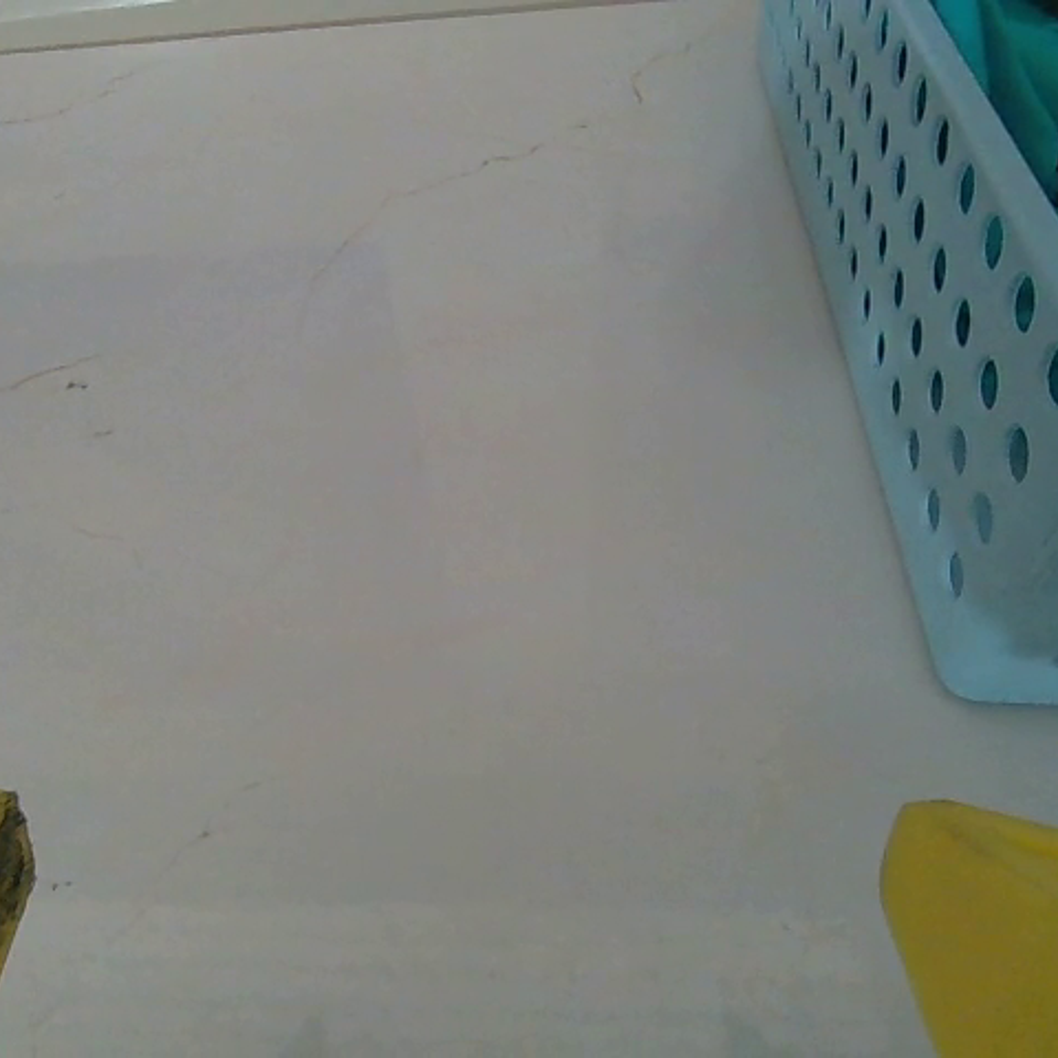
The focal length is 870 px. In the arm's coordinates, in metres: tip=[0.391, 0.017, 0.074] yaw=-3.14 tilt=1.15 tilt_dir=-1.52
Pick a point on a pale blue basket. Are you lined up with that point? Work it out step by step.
Pale blue basket: at (977, 375)
Spot straight below the gripper: (490, 968)
Gap right in the image: about 0.083 m
Gap up in the image: about 0.073 m
Image right, in the arm's axes = (cos(yaw), sin(yaw)) = (cos(-3.14), sin(-3.14)) = (-1.000, -0.002)
Image up, in the arm's axes = (-sin(yaw), cos(yaw)) = (0.002, -1.000)
Move = gap right * image right + gap up * image up = 0.083 * (-1.000, -0.002) + 0.073 * (0.002, -1.000) = (-0.083, -0.073) m
Goal = tip + move = (0.391, 0.017) + (-0.083, -0.073) = (0.308, -0.056) m
Distance to move = sqrt((-0.083)^2 + (-0.073)^2) = 0.111 m
Lined up (within 0.02 m)? 0.111 >= 0.02, so no
